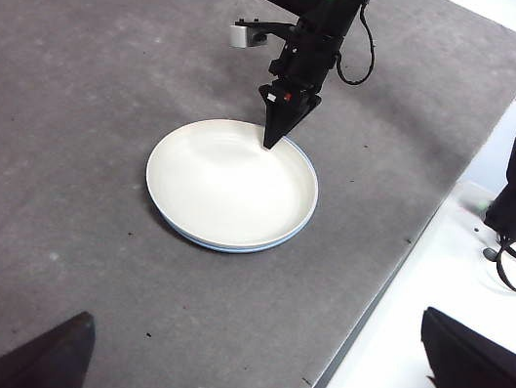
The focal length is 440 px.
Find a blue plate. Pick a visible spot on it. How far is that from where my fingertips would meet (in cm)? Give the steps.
Where the fingertips would meet: pixel (263, 322), depth ≈ 12.3 cm
Blue plate: pixel (234, 247), depth ≈ 48.8 cm
Ahead = object depth − fingertip depth = 48.8 − 12.3 = 36.5 cm
Right of the fingertips ≈ -2.9 cm
Down from the fingertips ≈ 0.6 cm
Straight-line distance = √(ahead² + right² + down²) = √(36.5² + (-2.9)² + 0.6²) = 36.6 cm
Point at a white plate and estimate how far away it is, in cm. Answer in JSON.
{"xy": [227, 182], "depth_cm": 54.8}
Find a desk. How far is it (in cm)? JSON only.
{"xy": [58, 126], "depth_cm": 58.0}
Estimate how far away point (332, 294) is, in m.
0.484
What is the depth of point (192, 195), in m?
0.529
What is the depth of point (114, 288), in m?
0.455
